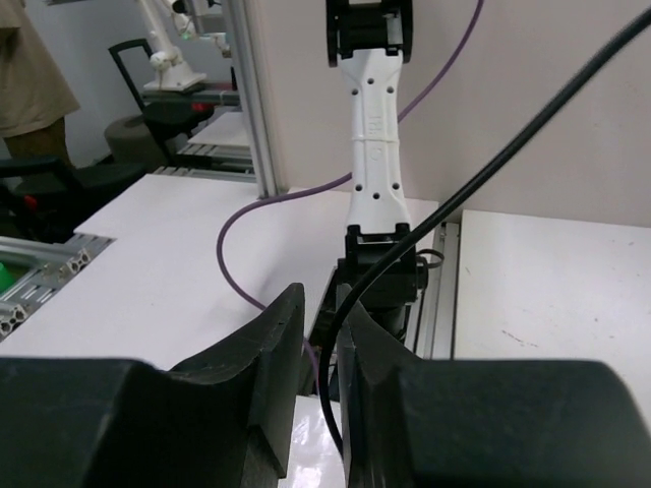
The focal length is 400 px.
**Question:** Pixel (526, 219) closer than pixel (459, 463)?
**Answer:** nope

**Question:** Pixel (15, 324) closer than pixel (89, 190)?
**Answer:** yep

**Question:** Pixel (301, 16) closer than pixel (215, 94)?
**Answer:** yep

